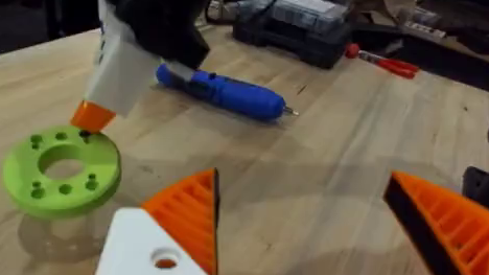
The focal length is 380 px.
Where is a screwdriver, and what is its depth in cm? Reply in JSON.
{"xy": [250, 99], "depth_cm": 55.3}
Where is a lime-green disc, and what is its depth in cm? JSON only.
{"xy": [52, 199], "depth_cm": 27.7}
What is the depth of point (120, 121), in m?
0.516
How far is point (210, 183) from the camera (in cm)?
18.3
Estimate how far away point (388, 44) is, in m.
1.149
